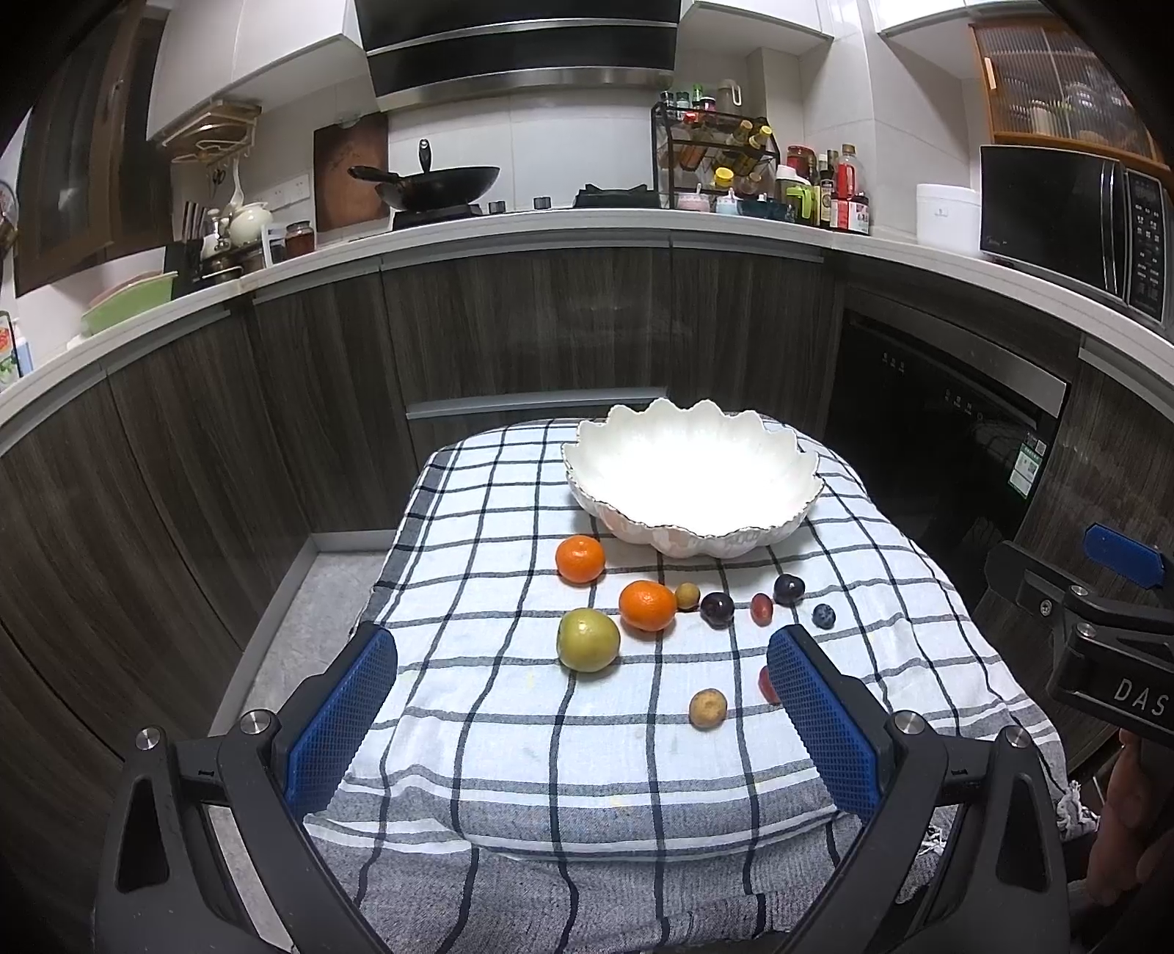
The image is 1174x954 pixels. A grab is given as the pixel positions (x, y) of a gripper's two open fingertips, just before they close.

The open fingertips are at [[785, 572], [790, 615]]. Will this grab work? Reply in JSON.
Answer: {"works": true}

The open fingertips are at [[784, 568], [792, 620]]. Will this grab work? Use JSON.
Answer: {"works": true}

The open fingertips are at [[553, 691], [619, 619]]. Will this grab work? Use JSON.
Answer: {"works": true}

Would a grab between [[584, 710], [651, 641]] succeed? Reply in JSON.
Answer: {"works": false, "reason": "misses"}

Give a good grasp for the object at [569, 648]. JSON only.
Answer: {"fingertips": [[544, 655], [632, 649]]}

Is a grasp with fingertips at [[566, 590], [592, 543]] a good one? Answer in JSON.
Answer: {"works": true}

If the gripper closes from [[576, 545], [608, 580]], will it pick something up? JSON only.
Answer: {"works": true}

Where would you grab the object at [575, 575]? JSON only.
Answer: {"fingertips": [[544, 556], [617, 556]]}

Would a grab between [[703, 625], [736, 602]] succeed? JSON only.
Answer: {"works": true}

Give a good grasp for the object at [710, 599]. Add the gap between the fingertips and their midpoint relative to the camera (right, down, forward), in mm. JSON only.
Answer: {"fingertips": [[687, 610], [745, 611]], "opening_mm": 50, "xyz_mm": [112, 93, 356]}

